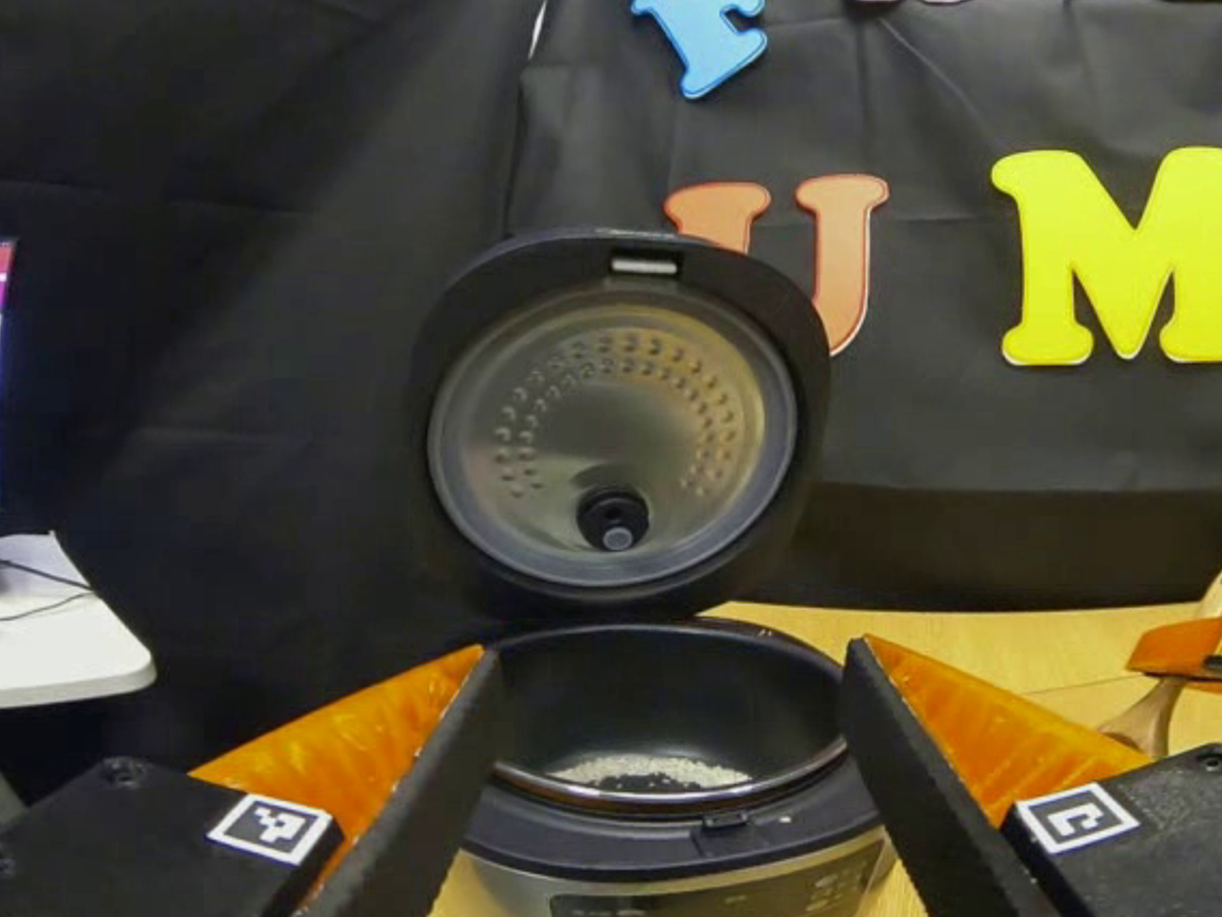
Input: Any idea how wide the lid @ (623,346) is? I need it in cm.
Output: Roughly 20.8 cm.
